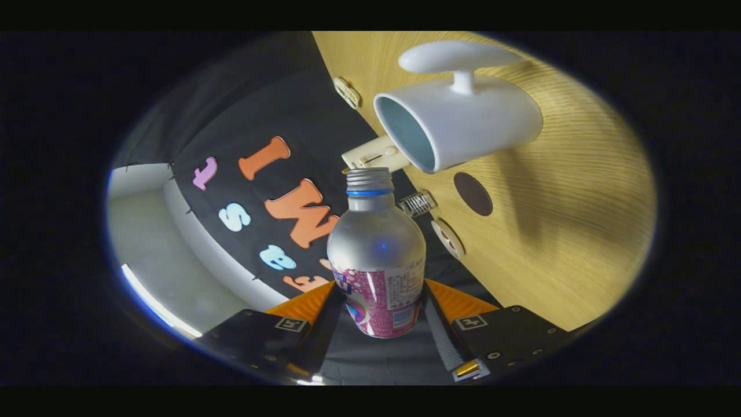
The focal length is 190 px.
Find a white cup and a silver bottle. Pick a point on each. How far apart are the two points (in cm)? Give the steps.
White cup: pixel (456, 119), depth ≈ 8.4 cm
Silver bottle: pixel (377, 248), depth ≈ 10.1 cm
Offset in the image plane ≈ 9.1 cm
Depth offset = 10.1 - 8.4 = 1.7 cm
Total distance = √(offset in the image plane² + depth offset²) = √(9.1² + 1.7²) = 9.3 cm
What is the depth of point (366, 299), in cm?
11.0
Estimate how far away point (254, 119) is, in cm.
64.3
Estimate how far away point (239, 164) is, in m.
0.745
